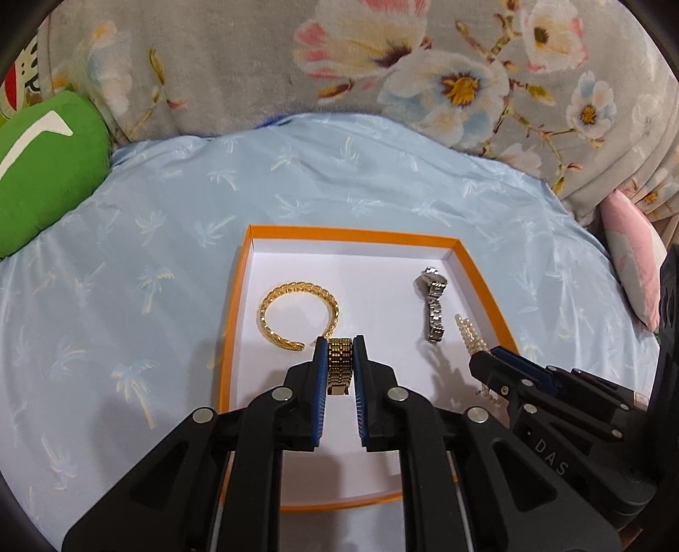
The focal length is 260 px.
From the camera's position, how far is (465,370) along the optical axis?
18.4cm

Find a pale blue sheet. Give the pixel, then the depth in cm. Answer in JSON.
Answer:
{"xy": [148, 262], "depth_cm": 20.0}

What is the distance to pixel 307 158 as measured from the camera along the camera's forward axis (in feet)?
1.072

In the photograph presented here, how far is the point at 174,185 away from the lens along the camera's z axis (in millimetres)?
263

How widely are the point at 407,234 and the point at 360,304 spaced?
8.3cm

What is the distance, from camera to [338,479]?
12.0 cm

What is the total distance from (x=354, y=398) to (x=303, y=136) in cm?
34.2

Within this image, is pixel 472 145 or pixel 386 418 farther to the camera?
pixel 472 145

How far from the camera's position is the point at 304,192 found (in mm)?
302

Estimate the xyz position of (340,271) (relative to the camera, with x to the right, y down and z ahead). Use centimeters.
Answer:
(0.1, -0.3, 23.3)

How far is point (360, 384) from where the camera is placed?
85 millimetres

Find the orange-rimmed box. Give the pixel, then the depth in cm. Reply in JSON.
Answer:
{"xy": [352, 234], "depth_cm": 23.3}

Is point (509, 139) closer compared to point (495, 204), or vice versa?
point (495, 204)

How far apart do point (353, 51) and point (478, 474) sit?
16.85 inches

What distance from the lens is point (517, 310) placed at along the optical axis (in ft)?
0.781

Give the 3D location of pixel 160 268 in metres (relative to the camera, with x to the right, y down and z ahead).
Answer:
(-0.165, -0.007, 0.200)

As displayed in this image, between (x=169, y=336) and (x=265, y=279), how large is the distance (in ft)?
0.304

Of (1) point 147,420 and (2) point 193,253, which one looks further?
(2) point 193,253

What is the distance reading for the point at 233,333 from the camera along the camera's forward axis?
0.157 metres
